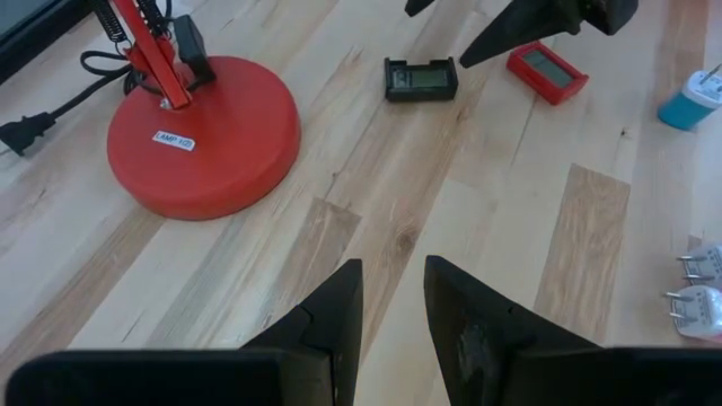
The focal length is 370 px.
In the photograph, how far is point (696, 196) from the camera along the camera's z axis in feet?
0.91

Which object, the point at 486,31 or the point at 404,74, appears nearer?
the point at 486,31

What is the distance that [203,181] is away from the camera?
0.836 ft

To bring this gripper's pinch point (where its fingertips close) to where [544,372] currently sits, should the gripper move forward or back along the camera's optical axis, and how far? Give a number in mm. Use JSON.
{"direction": "back", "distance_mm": 60}

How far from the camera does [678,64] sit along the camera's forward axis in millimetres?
339

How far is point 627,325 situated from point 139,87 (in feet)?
1.31

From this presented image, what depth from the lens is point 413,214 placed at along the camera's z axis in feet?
0.89

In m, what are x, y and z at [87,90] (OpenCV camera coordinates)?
(-0.235, -0.099, 0.308)

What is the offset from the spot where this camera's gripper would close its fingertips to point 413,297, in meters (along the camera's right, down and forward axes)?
(0.023, 0.042, 0.135)

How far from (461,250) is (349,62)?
0.669 feet

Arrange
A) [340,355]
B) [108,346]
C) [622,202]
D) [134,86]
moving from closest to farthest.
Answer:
[340,355] → [108,346] → [622,202] → [134,86]

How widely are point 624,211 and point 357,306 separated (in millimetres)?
274

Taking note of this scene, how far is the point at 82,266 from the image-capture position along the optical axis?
0.26 meters

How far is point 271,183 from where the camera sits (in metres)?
0.27

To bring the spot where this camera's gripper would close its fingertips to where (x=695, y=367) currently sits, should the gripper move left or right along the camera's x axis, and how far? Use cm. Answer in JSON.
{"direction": "right", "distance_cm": 2.3}

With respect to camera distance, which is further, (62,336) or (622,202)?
(622,202)

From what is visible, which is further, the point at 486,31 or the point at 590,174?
the point at 590,174

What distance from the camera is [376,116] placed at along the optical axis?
31.4 centimetres

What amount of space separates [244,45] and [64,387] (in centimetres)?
37.3

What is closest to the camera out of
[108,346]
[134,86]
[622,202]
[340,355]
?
[340,355]

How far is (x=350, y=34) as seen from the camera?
0.36m

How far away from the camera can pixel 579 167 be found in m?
0.29

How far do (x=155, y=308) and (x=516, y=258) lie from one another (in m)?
0.25

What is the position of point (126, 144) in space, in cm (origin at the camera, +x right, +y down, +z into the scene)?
(-17.5, -4.6, 26.9)

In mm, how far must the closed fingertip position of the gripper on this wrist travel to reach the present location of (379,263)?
147

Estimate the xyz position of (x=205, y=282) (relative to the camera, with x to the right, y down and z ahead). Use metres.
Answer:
(-0.108, 0.052, 0.250)

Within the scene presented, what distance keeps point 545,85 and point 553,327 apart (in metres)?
0.31
